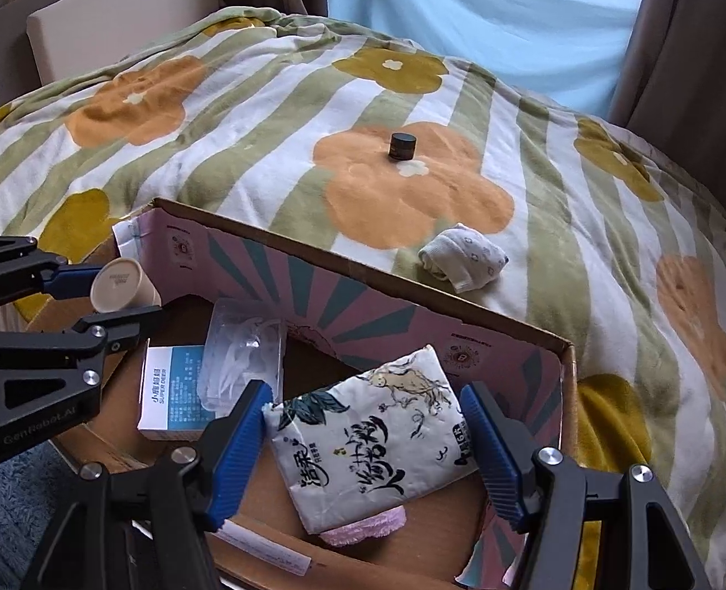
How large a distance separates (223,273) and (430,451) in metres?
0.201

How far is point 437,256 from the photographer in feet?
1.020

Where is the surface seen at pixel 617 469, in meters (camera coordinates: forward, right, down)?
(0.215, 0.232, 0.158)

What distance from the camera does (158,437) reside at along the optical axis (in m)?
0.186

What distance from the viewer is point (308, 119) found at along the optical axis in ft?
1.598

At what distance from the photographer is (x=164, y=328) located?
0.833 feet

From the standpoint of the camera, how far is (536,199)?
1.336 feet

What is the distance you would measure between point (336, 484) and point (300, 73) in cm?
66.1

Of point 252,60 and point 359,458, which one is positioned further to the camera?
point 252,60

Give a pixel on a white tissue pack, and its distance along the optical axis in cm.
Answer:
(375, 433), 9.9 cm

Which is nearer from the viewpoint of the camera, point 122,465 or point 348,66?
point 122,465

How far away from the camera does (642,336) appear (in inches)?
10.74

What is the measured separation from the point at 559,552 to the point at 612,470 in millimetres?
280

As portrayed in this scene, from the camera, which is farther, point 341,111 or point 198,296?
point 341,111

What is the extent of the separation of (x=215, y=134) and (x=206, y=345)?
1.255 feet

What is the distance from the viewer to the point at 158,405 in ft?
0.624

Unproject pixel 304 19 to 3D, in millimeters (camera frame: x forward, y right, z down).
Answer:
(727, -166, -783)

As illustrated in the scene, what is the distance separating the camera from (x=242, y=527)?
0.445 ft
